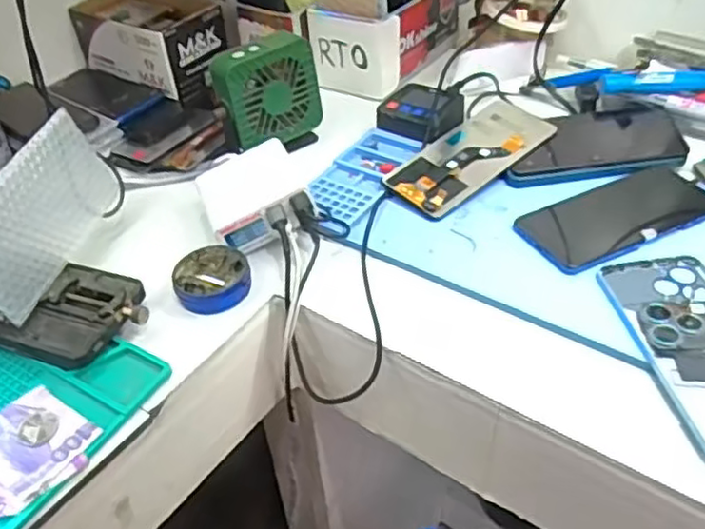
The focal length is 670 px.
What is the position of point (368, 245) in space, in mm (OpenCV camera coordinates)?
(13, -15, 559)

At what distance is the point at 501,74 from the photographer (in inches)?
30.03

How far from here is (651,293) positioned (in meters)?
0.502

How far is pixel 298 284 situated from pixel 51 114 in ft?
0.838

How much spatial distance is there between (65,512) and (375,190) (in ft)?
1.207

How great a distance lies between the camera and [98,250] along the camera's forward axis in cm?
58.1

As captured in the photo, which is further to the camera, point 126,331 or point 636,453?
point 126,331

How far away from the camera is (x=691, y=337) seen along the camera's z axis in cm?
46.5

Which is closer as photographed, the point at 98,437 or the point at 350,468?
the point at 98,437

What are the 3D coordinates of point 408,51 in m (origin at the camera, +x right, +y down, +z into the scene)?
(0.065, -0.249, 0.790)

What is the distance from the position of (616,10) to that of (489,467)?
20.93 inches

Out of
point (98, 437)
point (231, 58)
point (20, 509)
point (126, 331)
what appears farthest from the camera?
point (231, 58)

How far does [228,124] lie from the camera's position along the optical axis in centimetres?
64.6

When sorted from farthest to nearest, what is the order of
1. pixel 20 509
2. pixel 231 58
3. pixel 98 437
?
pixel 231 58
pixel 98 437
pixel 20 509

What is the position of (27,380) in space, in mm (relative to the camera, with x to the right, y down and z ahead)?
(-238, 85, 475)

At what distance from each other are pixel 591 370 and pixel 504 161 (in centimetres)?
23.2

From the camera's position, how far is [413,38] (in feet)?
2.568

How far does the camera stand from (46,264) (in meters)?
0.517

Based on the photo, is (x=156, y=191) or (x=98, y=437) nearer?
(x=98, y=437)

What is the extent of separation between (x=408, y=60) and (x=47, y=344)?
52.3 centimetres

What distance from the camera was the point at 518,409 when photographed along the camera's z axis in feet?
1.466

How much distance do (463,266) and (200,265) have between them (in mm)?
216

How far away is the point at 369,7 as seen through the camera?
71.6 centimetres
